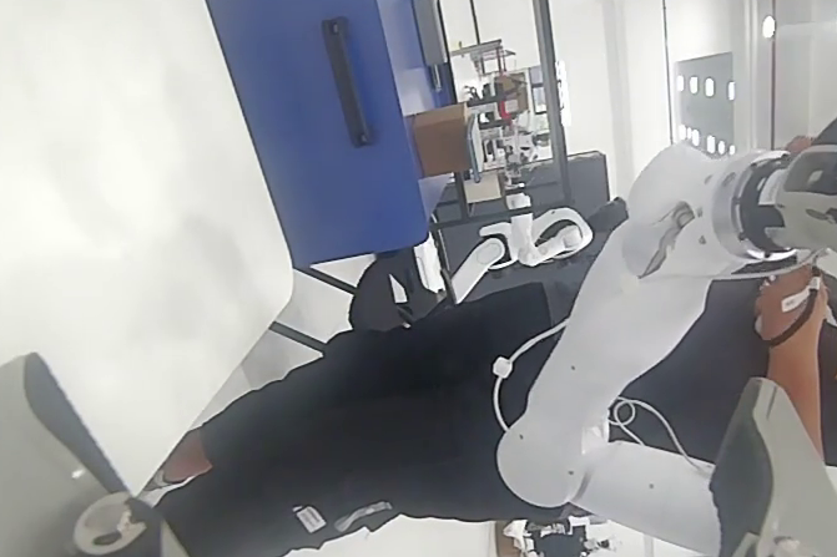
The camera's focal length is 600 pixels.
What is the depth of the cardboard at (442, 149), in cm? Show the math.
Real span ≈ 8.5 cm
Edges: (437, 110), (446, 173)
Span in the image = √((446 - 437)² + (173 - 110)²) = 64 px
Depth = focal length · real span / span in the image = 600 · 8.5 / 64 = 79.7 cm
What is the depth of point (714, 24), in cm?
670.6
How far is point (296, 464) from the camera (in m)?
0.876
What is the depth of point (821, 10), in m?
5.667
